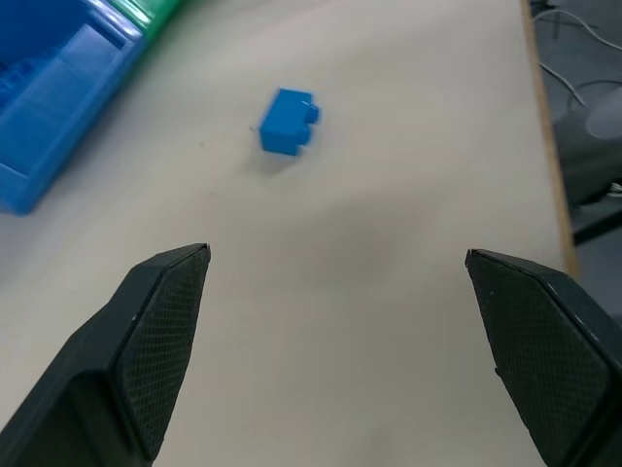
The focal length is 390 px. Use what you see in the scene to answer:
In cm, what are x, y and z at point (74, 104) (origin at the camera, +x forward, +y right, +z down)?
(18.5, -11.4, -6.3)

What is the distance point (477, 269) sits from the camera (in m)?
0.10

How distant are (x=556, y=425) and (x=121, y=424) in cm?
7.3

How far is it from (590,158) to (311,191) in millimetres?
366

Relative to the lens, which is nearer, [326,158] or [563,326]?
[563,326]

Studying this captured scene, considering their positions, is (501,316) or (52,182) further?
(52,182)

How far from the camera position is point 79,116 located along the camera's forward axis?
0.18 m

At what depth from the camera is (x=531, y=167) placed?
0.18m

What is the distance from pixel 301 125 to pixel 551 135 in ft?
0.40

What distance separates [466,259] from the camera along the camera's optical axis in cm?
10.4

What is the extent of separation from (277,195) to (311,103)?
0.172 feet

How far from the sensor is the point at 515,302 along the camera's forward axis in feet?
0.26

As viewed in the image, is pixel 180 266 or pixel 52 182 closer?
pixel 180 266

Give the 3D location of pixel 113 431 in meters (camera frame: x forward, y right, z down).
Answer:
(0.060, -0.031, 0.031)

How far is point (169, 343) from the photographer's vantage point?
0.07 metres

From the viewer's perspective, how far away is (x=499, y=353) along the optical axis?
86 mm

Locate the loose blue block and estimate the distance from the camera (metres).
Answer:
(289, 123), 0.193 metres

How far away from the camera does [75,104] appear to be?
0.607ft
